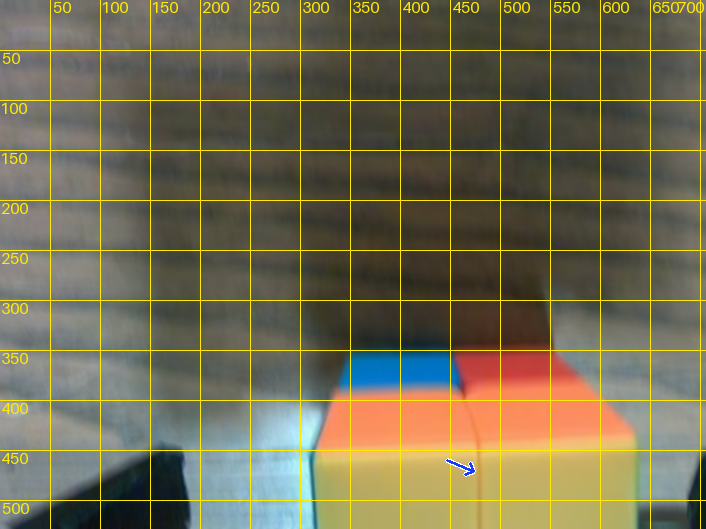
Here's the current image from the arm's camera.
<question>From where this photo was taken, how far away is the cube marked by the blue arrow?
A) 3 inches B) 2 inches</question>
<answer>A</answer>
